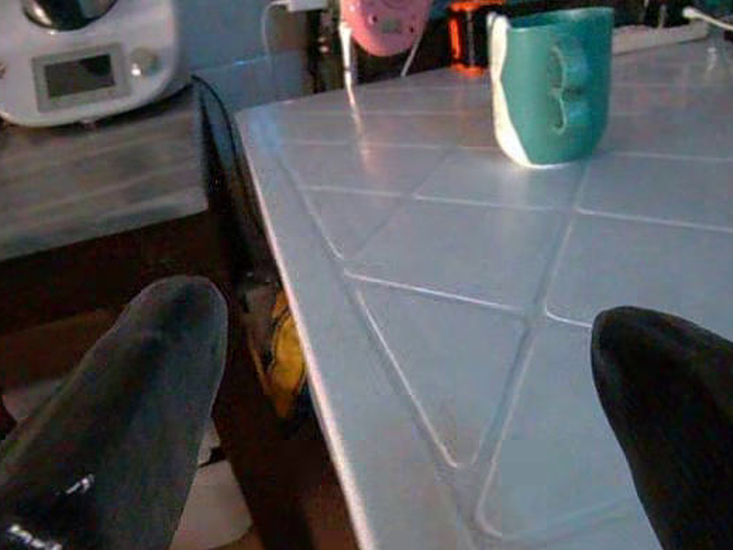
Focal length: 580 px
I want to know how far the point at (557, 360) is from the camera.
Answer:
0.219m
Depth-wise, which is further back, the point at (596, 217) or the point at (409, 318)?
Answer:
the point at (596, 217)
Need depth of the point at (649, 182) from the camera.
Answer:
0.350m
